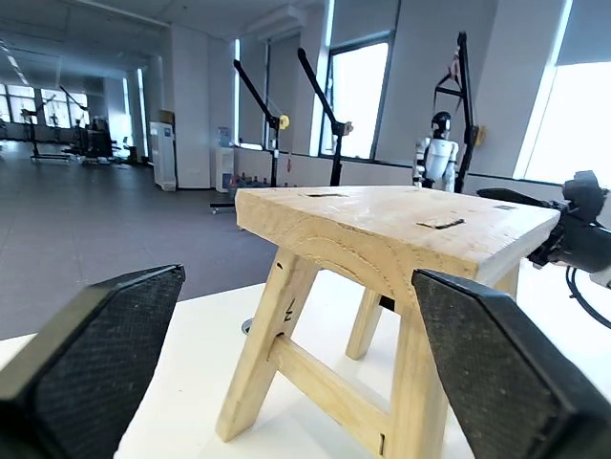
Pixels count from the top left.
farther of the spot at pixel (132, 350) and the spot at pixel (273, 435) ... The spot at pixel (273, 435).
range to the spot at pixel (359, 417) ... 19 cm.
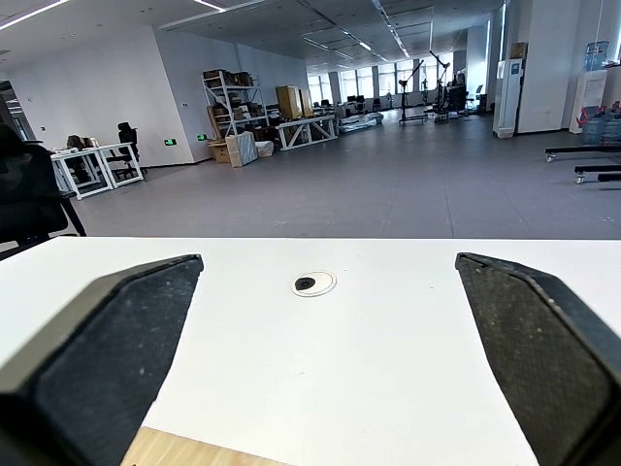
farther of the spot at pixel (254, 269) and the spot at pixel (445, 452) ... The spot at pixel (254, 269).
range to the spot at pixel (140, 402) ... 7 cm.
